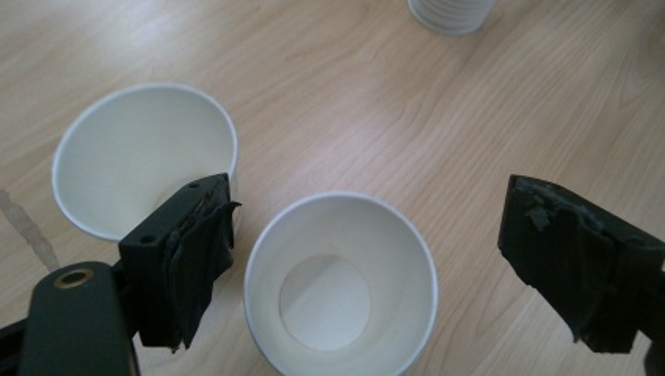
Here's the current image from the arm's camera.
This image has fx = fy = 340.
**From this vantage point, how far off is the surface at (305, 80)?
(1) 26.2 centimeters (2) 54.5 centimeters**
(1)

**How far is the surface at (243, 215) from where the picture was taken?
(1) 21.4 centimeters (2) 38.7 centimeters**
(1)

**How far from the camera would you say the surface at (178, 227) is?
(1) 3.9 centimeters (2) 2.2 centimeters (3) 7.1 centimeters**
(3)

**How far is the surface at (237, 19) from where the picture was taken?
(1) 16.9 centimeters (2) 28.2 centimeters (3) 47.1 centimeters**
(2)

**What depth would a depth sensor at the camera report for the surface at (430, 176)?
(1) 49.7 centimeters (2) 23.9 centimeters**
(2)

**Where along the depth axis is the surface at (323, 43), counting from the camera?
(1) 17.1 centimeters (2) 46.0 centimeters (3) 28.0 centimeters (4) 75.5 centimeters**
(3)

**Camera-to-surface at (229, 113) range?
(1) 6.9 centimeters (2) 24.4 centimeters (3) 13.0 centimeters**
(2)

